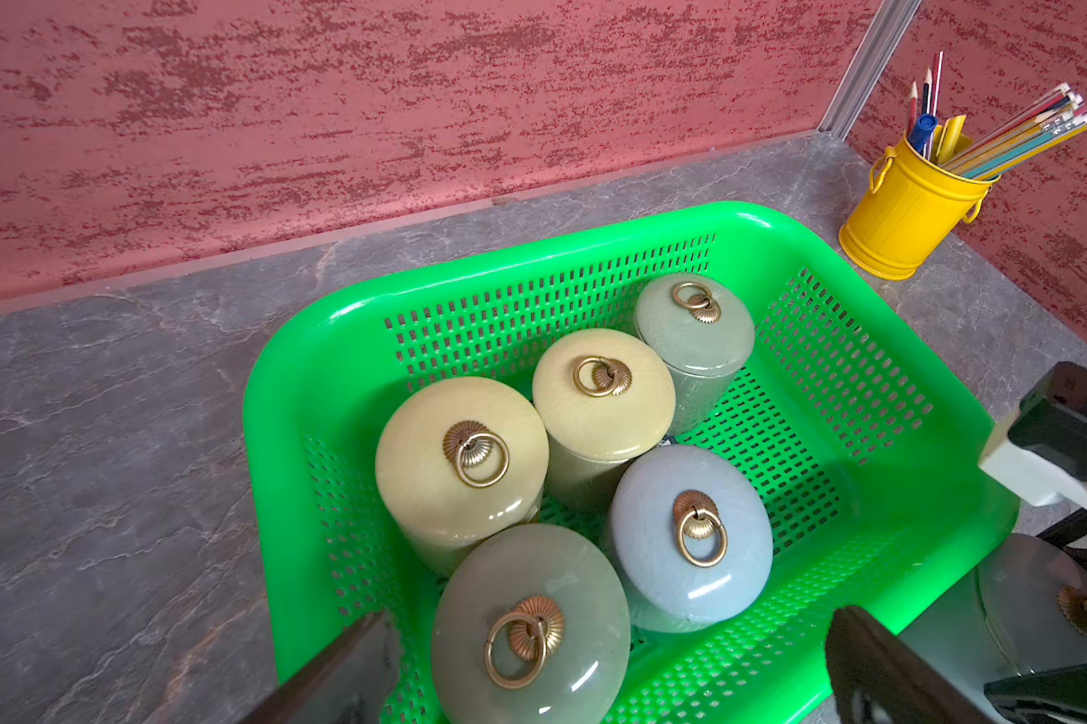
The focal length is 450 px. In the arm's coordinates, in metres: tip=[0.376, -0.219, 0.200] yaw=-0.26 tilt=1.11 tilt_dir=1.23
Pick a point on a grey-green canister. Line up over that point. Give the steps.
Grey-green canister: at (529, 642)
Spot straight below the gripper: (569, 675)
Gap right in the picture ≈ -0.016 m
Gap up in the picture ≈ 0.009 m
Picture right, in the arm's axes = (cos(yaw), sin(yaw)) = (cos(-0.26), sin(-0.26)) = (0.966, -0.257)
Picture up, in the arm's axes = (-sin(yaw), cos(yaw)) = (0.257, 0.966)
Move = gap right * picture right + gap up * picture up = -0.016 * (0.966, -0.257) + 0.009 * (0.257, 0.966) = (-0.013, 0.013) m
Target = tip + move = (0.376, -0.219) + (-0.013, 0.013) = (0.363, -0.206) m
Distance to move = sqrt((-0.013)^2 + 0.013^2) = 0.018 m
Lined up to begin with (within 0.02 m)? 0.018 < 0.02, so yes
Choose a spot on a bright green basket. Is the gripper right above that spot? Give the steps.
Bright green basket: at (503, 255)
Spot straight below the gripper: (569, 675)
Gap right in the picture ≈ -0.053 m
Gap up in the picture ≈ 0.207 m
Picture right, in the arm's axes = (cos(yaw), sin(yaw)) = (cos(-0.26), sin(-0.26)) = (0.966, -0.257)
Picture up, in the arm's axes = (-sin(yaw), cos(yaw)) = (0.257, 0.966)
Move = gap right * picture right + gap up * picture up = -0.053 * (0.966, -0.257) + 0.207 * (0.257, 0.966) = (0.002, 0.214) m
Target = tip + move = (0.376, -0.219) + (0.002, 0.214) = (0.378, -0.005) m
Distance to move = sqrt(0.002^2 + 0.214^2) = 0.214 m
Lined up (within 0.02 m)? 0.214 >= 0.02, so no
